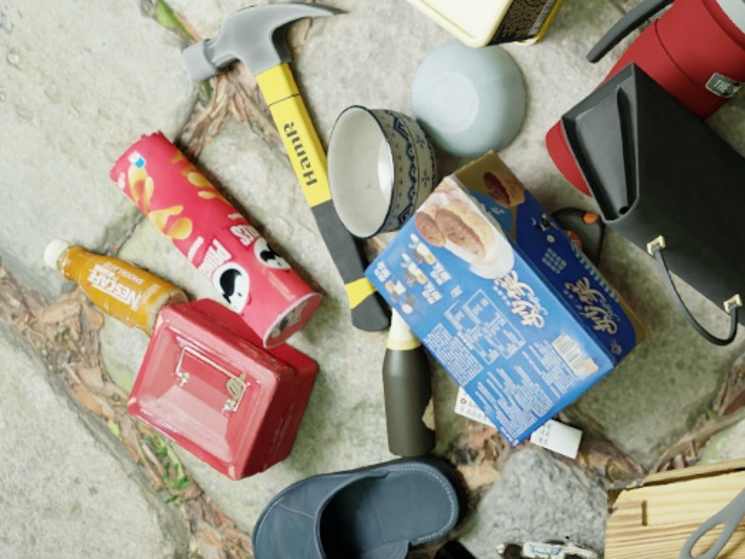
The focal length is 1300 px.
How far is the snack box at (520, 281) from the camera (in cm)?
110.4
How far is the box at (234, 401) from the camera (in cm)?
129.6
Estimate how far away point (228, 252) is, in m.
1.22
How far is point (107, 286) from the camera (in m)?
1.31
